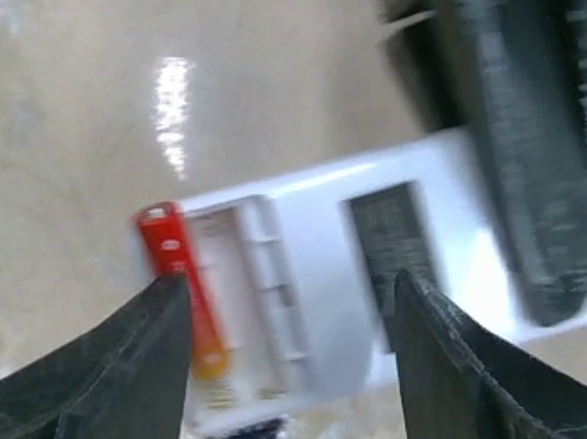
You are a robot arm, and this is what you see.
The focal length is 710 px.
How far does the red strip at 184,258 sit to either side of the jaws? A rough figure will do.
Left 2 centimeters
